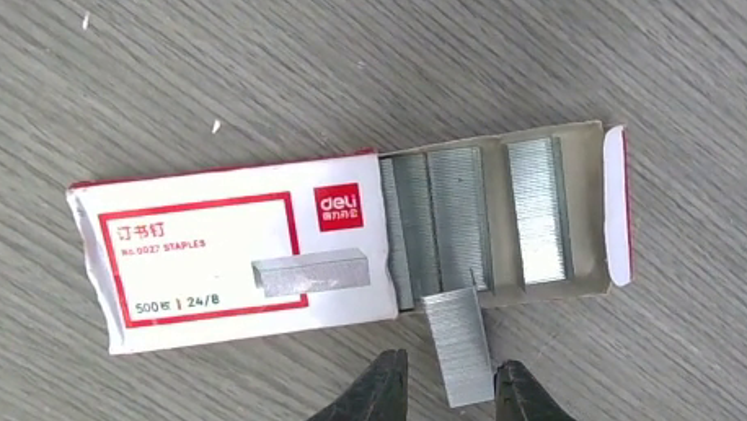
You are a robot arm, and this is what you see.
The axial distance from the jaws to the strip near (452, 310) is 16 millimeters.
